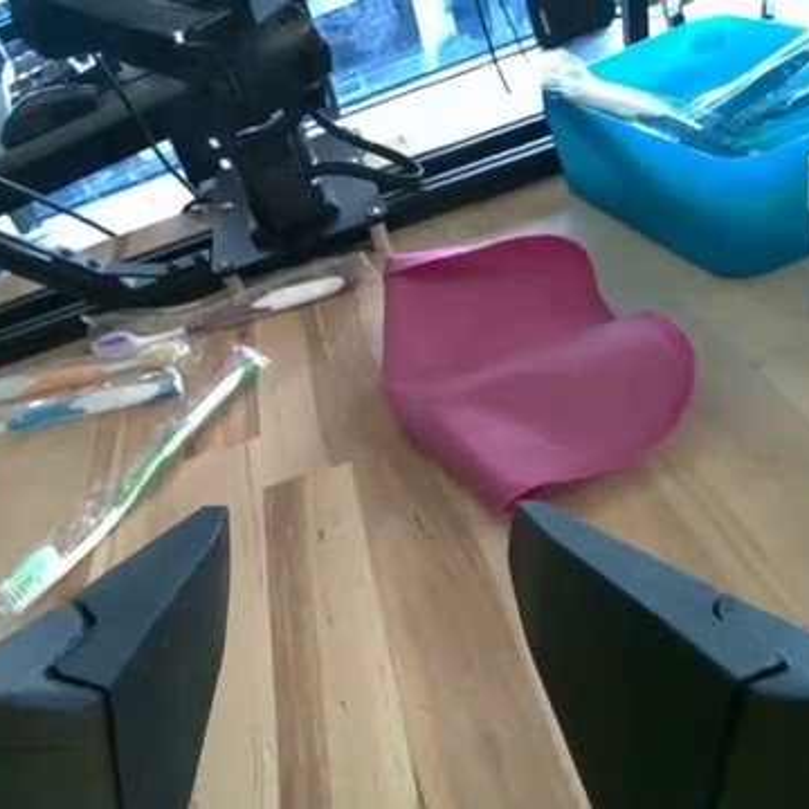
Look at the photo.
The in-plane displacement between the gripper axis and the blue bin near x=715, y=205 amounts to 17.5 cm right and 2.3 cm up.
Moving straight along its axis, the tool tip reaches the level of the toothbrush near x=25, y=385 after 38.1 cm.
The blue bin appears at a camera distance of 33.7 cm.
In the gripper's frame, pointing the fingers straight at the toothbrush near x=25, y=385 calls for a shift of 21.2 cm left and 11.0 cm down.
